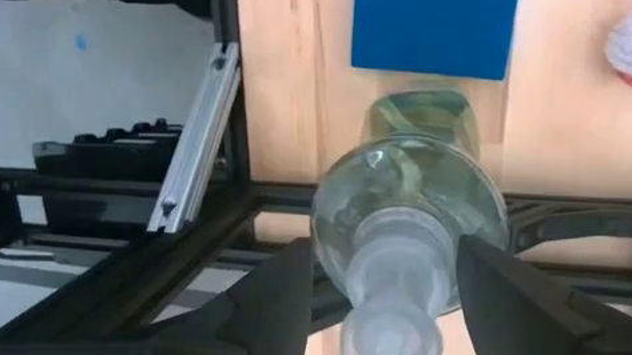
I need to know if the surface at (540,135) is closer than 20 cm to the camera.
Nope.
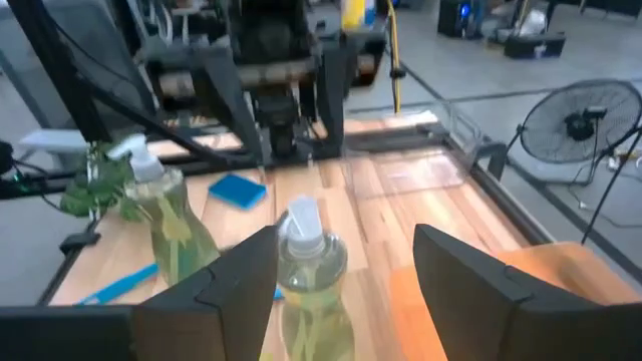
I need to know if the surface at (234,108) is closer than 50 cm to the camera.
Yep.
